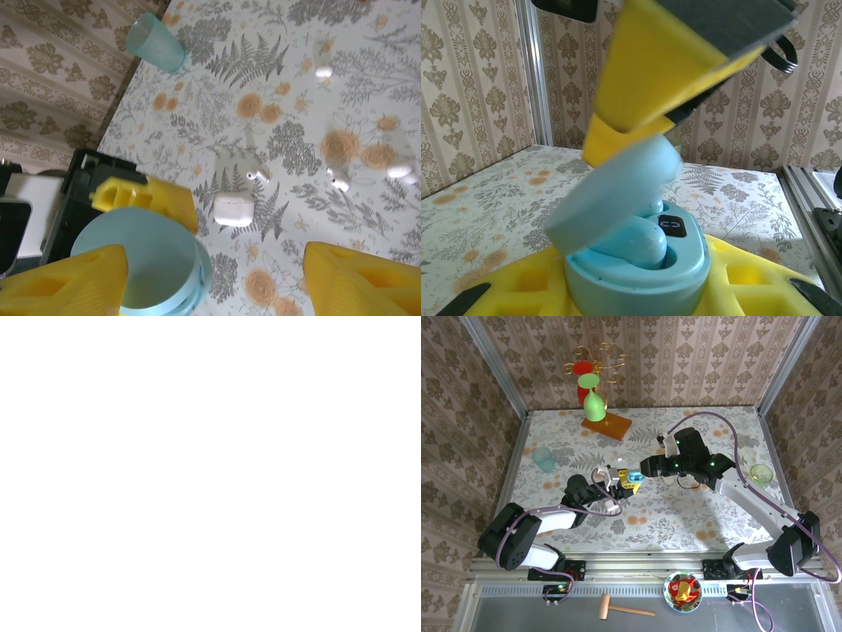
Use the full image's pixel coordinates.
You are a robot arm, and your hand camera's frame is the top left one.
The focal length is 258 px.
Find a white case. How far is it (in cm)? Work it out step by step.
Pixel: (233, 209)
Endpoints: (214, 209), (254, 209)
Span in pixels = 254 - 214 = 40 px
Real span ≈ 5.6 cm
Depth = focal length · real span / span in pixels = 258 · 5.6 / 40 = 36.1 cm
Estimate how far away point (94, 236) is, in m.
0.113
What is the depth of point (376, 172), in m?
0.272
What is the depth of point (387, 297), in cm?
5.7
